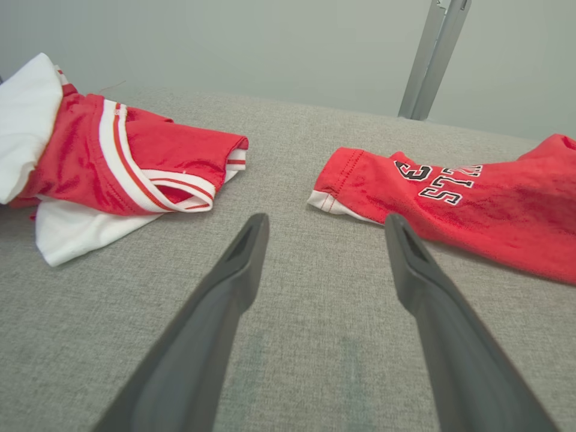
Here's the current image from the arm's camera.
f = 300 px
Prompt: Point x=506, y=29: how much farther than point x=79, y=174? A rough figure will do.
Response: Point x=506, y=29 is farther by 0.31 m.

